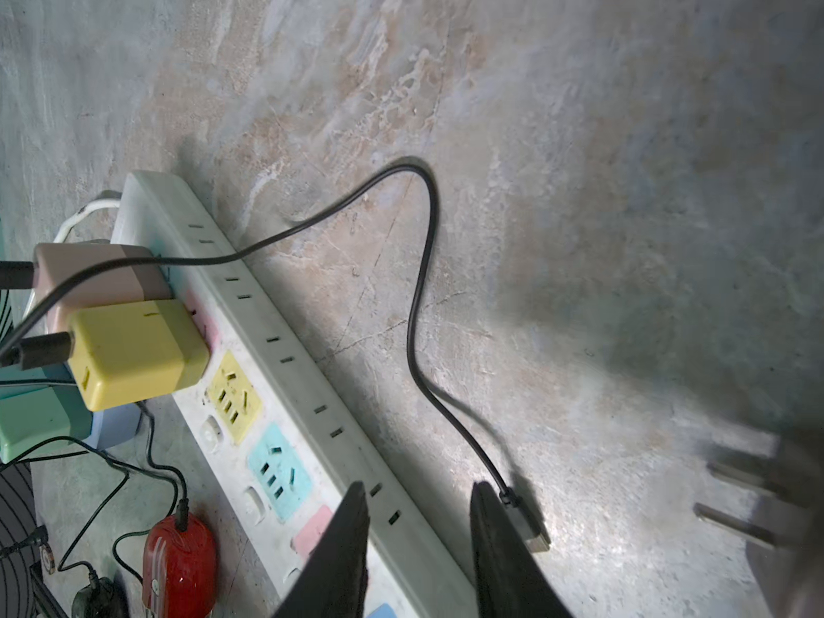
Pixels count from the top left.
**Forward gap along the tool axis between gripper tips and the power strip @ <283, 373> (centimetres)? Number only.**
7.1

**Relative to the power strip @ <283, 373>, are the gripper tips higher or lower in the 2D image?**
lower

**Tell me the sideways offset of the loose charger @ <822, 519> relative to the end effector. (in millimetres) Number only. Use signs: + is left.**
-92

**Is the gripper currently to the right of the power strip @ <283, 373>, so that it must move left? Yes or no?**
yes

